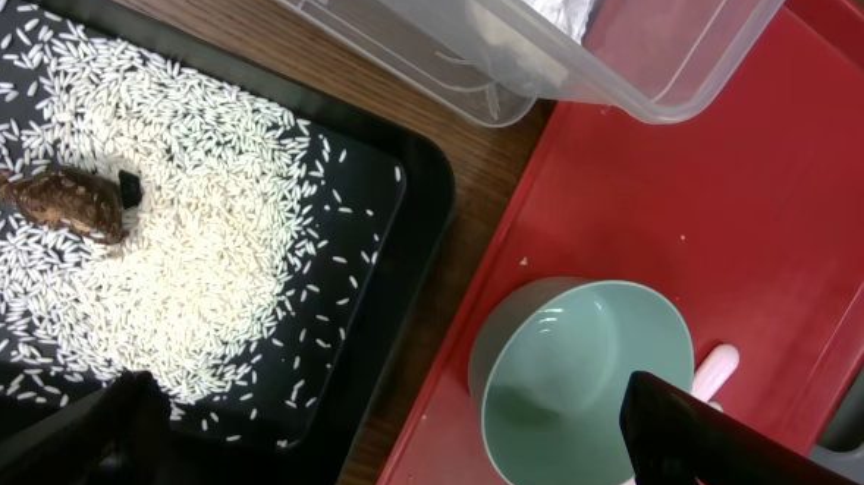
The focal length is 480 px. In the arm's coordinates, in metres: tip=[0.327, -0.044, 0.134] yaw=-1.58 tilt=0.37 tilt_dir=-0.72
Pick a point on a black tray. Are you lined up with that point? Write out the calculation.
Black tray: at (298, 468)
Going straight down, the gripper lands at: (321, 246)
Offset right in the image ≈ -0.015 m
Offset up in the image ≈ -0.116 m
Image right, in the arm's axes = (cos(yaw), sin(yaw)) = (cos(-1.58), sin(-1.58)) = (-0.009, -1.000)
Image up, in the arm's axes = (-sin(yaw), cos(yaw)) = (1.000, -0.009)
Move = offset right * image right + offset up * image up = -0.015 * (-0.009, -1.000) + (-0.116) * (1.000, -0.009) = (-0.116, 0.016) m
Goal = tip + move = (0.327, -0.044) + (-0.116, 0.016) = (0.211, -0.028) m
Distance to move = sqrt((-0.116)^2 + 0.016^2) = 0.117 m
Lined up (within 0.02 m)? 0.117 >= 0.02, so no
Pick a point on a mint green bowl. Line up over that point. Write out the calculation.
Mint green bowl: at (575, 331)
Going straight down, the gripper lands at: (321, 246)
Offset right in the image ≈ 0.145 m
Offset up in the image ≈ -0.057 m
Image right, in the arm's axes = (cos(yaw), sin(yaw)) = (cos(-1.58), sin(-1.58)) = (-0.009, -1.000)
Image up, in the arm's axes = (-sin(yaw), cos(yaw)) = (1.000, -0.009)
Move = offset right * image right + offset up * image up = 0.145 * (-0.009, -1.000) + (-0.057) * (1.000, -0.009) = (-0.058, -0.144) m
Goal = tip + move = (0.327, -0.044) + (-0.058, -0.144) = (0.269, -0.188) m
Distance to move = sqrt((-0.058)^2 + (-0.144)^2) = 0.155 m
Lined up to begin with (within 0.02 m)? 0.155 >= 0.02, so no
